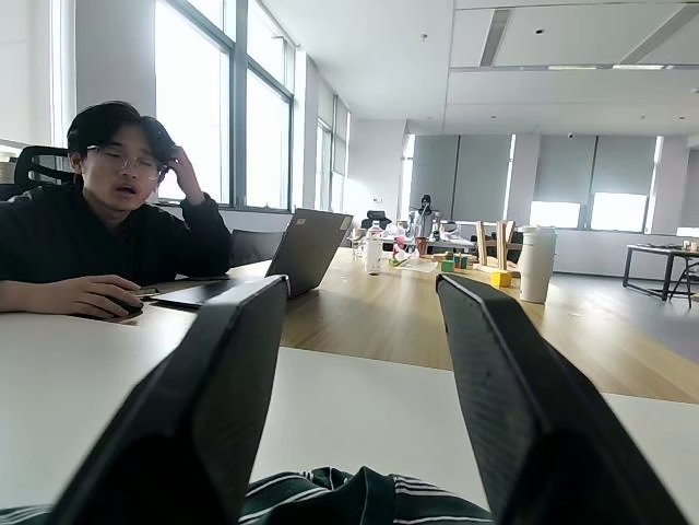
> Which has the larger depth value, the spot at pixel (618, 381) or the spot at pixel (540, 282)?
The spot at pixel (540, 282)
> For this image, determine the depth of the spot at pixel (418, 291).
About 103.5 cm
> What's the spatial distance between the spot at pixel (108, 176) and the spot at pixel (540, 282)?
About 112.4 cm
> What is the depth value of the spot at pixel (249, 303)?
About 7.4 cm
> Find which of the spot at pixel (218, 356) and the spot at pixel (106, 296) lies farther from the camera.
The spot at pixel (106, 296)
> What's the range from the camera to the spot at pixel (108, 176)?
About 72.3 cm
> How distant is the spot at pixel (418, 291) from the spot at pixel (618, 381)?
About 62.1 cm
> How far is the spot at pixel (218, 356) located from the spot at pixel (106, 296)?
About 65.3 cm
